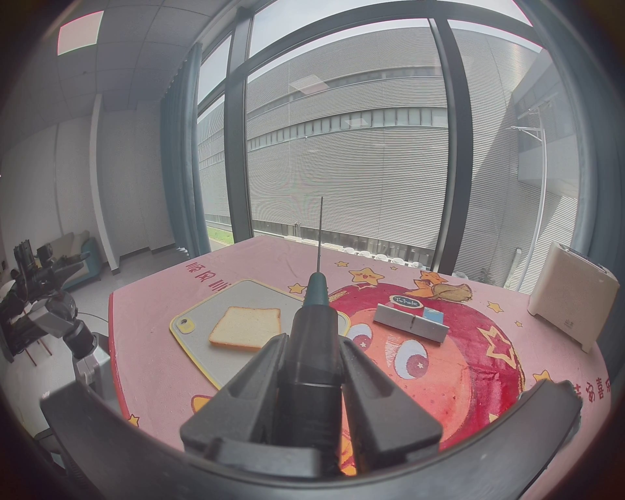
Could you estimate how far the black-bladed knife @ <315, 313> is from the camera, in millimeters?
~73 mm

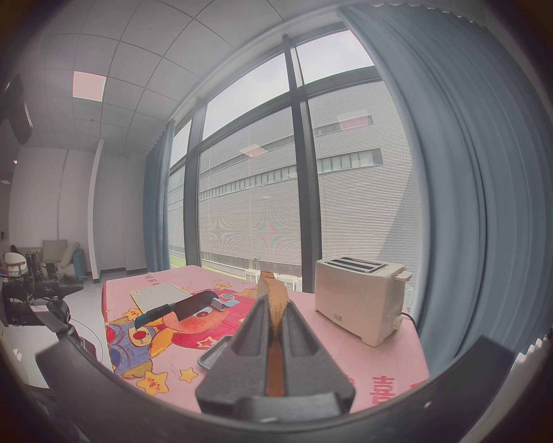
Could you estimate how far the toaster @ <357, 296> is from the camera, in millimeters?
~268 mm

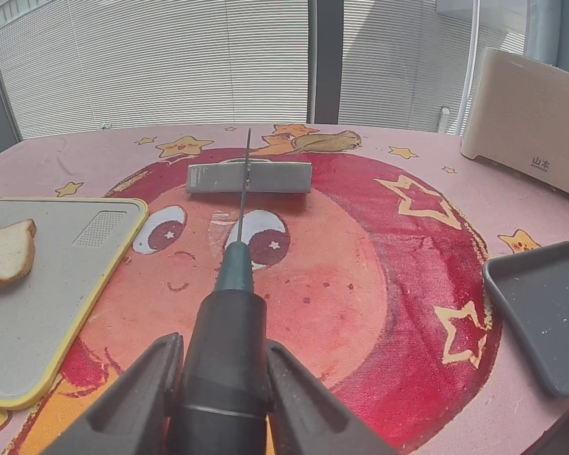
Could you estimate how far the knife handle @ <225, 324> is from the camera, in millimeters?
~68 mm

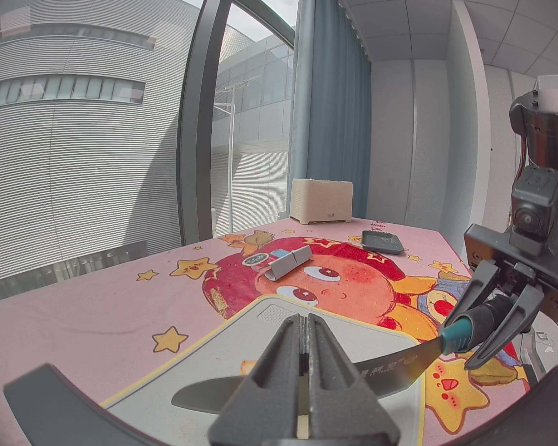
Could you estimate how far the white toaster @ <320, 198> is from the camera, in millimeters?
~634 mm

